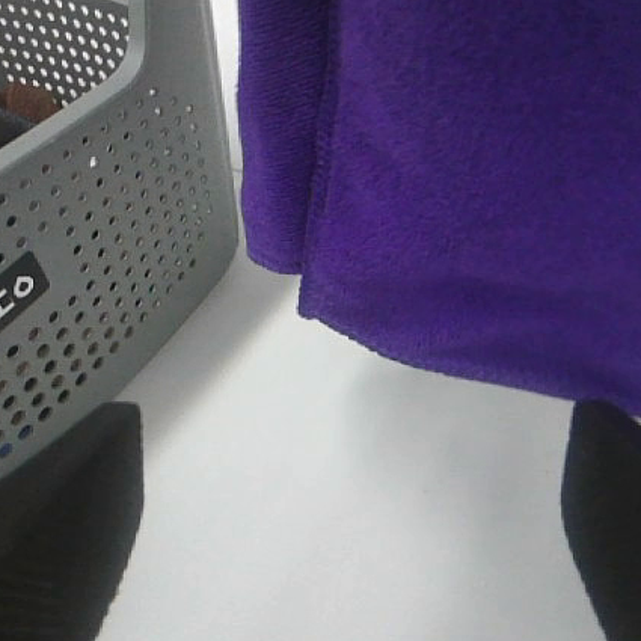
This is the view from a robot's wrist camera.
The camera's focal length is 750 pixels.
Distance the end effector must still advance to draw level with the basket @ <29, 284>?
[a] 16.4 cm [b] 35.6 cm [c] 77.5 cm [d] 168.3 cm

[a]

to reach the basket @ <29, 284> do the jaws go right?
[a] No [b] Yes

[a]

